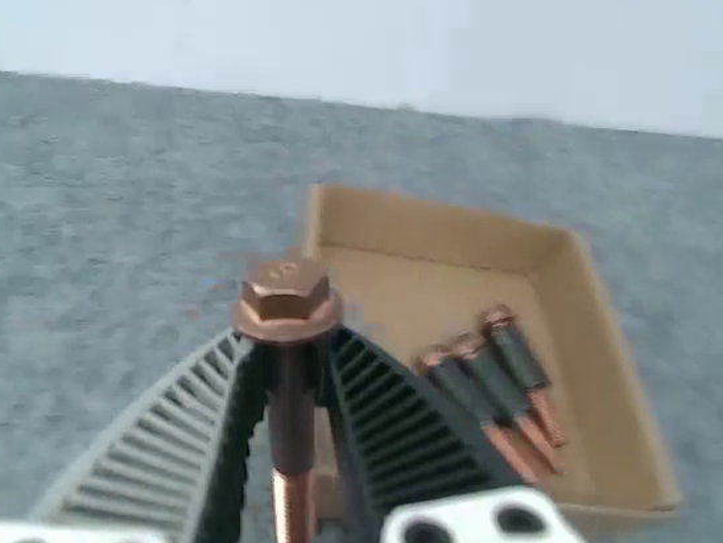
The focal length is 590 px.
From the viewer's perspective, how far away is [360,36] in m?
0.474

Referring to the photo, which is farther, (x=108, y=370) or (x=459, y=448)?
(x=108, y=370)

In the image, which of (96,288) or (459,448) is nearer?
(459,448)

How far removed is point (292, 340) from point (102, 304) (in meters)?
0.232

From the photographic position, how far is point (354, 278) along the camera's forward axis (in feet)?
1.214

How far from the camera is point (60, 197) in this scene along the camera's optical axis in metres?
0.356

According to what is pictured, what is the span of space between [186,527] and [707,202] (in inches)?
22.82

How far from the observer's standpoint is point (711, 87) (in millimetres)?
574

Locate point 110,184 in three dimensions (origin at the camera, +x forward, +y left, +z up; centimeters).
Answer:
(37.7, 16.1, 5.6)

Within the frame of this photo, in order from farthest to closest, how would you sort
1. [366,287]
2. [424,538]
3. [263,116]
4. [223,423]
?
[263,116] → [366,287] → [223,423] → [424,538]

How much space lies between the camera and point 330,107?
49.3 centimetres

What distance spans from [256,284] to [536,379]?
0.242 metres

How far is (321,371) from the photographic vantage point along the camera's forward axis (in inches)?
4.63

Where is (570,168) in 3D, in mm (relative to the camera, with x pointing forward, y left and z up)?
(527, -183, 90)

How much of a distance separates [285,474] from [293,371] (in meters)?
0.033

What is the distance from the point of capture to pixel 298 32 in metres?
0.463

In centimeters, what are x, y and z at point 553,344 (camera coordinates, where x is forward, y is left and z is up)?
(36.9, -11.7, -4.4)

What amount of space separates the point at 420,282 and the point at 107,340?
7.38 inches

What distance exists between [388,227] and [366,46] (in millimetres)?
189

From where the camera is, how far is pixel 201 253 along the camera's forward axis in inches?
13.98

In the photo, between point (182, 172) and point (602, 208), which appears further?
point (602, 208)

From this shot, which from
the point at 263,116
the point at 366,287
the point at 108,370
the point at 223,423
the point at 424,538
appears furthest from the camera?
the point at 263,116

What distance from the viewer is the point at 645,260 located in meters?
0.466
